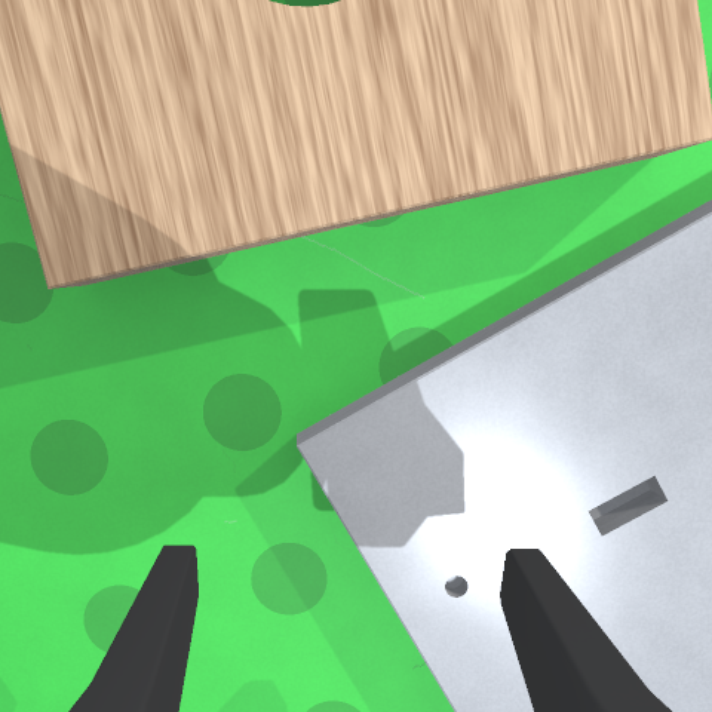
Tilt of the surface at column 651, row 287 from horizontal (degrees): 0
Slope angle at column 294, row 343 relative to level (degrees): 0
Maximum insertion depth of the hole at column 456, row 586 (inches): 0.2
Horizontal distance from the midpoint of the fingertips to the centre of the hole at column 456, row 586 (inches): 1.2
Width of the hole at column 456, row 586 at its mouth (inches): 0.2
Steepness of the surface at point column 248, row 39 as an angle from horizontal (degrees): 0
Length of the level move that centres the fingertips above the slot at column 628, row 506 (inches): 2.6
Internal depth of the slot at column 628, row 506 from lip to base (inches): 0.3
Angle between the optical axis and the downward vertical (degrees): 9
